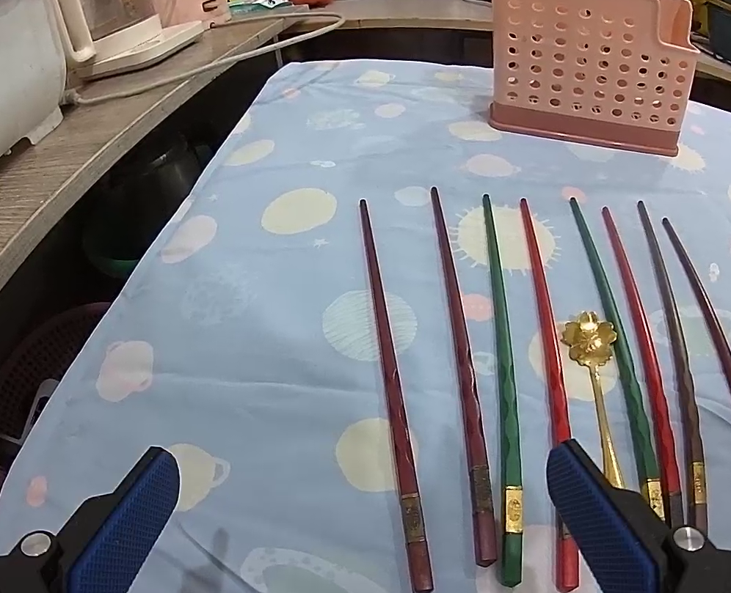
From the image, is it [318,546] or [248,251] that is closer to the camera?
[318,546]

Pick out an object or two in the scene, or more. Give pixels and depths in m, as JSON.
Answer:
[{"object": "table", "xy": [249, 352], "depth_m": 0.223}, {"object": "holder", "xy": [588, 59], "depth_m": 0.297}]

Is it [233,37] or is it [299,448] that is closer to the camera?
[299,448]

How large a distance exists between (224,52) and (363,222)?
1.047 feet

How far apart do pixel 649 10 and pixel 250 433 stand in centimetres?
39.8

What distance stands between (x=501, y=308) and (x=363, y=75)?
37.0 centimetres

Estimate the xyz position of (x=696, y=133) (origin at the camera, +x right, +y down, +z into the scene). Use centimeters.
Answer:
(35.3, -17.8, 36.5)

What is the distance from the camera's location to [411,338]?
8.66 inches

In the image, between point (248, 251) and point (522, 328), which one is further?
point (248, 251)

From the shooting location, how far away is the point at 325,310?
0.24 m

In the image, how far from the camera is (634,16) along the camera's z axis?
0.837 ft

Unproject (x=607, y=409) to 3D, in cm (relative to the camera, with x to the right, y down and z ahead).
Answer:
(11.1, 5.1, 18.1)

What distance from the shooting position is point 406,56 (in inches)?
26.77

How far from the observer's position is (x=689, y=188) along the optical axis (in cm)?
29.4

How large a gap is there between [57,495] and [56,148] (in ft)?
1.00

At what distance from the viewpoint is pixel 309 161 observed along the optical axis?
0.35 m

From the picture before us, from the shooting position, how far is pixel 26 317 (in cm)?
53.0

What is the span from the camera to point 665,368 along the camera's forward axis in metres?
0.19
